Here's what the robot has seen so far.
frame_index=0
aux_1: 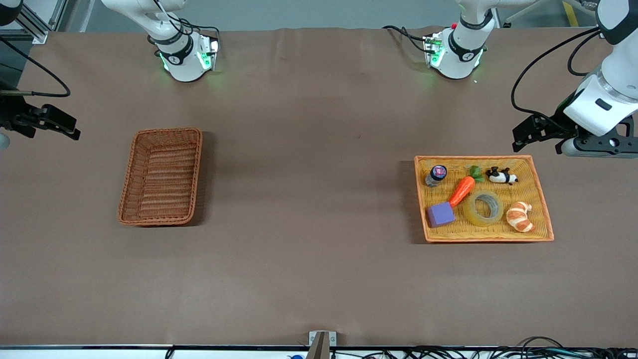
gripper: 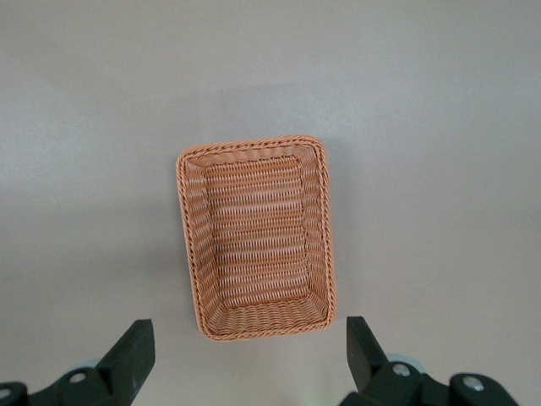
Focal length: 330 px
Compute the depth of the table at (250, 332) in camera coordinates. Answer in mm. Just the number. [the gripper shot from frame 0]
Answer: 578
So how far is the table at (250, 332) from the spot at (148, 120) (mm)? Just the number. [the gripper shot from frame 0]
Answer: 416
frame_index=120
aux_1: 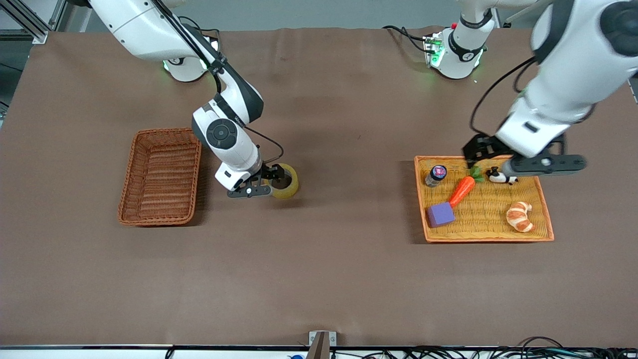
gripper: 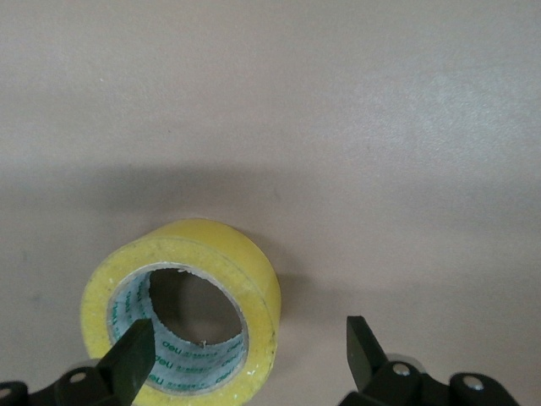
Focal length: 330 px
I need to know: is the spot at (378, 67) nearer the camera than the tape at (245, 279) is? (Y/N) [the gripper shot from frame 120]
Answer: N
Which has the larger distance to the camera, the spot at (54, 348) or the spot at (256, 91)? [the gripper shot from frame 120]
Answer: spot at (54, 348)
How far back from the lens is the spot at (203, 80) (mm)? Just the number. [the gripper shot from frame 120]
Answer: 194
